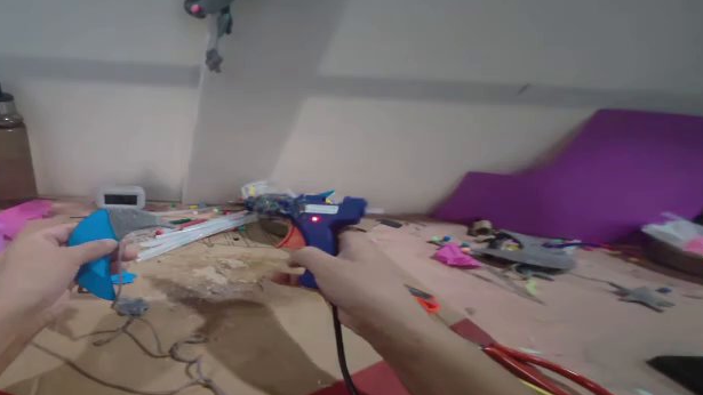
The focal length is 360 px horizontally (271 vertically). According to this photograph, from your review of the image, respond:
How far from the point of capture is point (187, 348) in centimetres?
27.7

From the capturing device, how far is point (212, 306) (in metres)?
0.357

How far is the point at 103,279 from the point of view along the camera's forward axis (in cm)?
24.6

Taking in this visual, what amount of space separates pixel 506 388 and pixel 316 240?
16.7 cm

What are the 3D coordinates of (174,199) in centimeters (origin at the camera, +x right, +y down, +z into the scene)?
(-29.8, -1.1, 64.0)

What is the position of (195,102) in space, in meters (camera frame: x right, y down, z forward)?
(-0.206, -0.188, 0.530)

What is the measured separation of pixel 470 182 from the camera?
2.829ft

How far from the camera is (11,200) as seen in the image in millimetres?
455

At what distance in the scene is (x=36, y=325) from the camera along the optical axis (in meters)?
0.174

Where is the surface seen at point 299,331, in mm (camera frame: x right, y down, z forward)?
(-38, 174, 367)

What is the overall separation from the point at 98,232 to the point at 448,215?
701 millimetres

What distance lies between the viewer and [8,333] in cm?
15.1

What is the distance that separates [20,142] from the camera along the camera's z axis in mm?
431

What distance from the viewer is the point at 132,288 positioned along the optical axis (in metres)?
0.338
